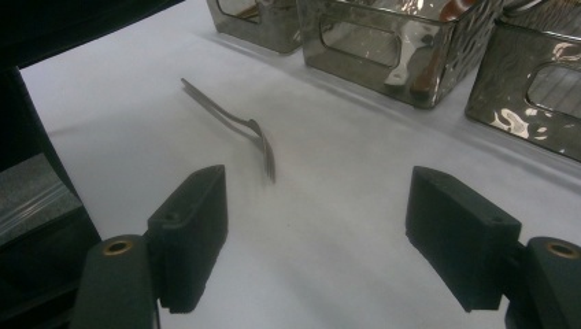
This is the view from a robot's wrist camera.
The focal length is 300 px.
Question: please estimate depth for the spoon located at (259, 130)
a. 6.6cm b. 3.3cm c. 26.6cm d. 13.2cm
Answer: c

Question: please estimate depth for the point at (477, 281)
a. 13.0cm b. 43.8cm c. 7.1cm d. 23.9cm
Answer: c

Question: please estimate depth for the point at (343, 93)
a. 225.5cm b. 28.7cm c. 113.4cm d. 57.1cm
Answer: b

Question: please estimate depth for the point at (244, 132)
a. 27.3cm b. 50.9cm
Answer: a

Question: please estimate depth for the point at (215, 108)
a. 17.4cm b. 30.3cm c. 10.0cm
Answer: b

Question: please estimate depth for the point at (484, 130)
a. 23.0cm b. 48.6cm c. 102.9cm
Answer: a

